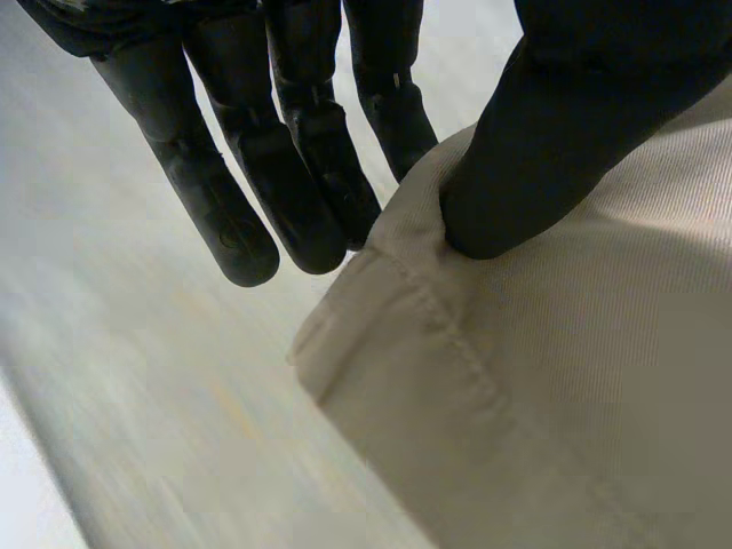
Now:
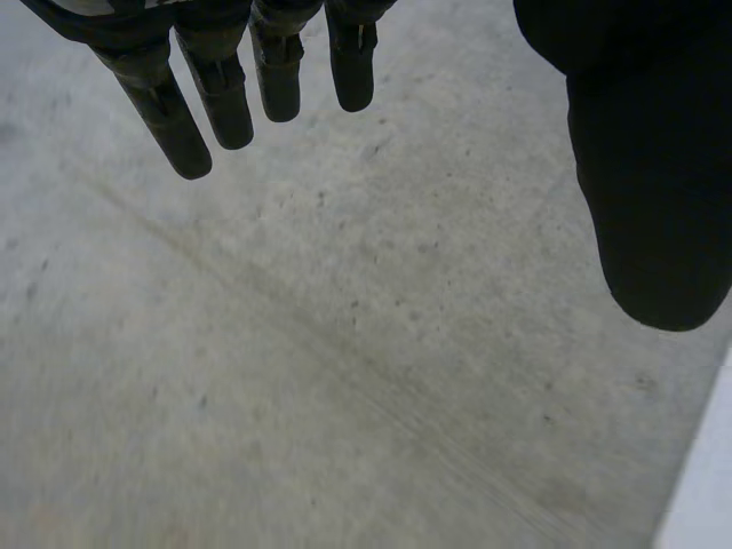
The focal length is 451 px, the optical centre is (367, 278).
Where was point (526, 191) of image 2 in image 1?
out of view
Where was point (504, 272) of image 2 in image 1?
out of view
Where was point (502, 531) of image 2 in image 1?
out of view
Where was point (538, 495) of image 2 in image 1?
out of view
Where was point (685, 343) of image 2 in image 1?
out of view
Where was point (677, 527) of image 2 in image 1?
out of view
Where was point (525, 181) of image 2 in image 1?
out of view
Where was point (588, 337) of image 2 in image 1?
out of view
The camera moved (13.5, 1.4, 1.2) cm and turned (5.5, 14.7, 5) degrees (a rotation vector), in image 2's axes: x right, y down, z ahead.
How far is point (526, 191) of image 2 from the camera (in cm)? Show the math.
Same point in image 1: out of view, so can't triangulate
Depth ~ 69.0 cm
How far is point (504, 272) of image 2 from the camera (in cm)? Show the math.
Same point in image 1: out of view, so can't triangulate
Depth ~ 62.4 cm
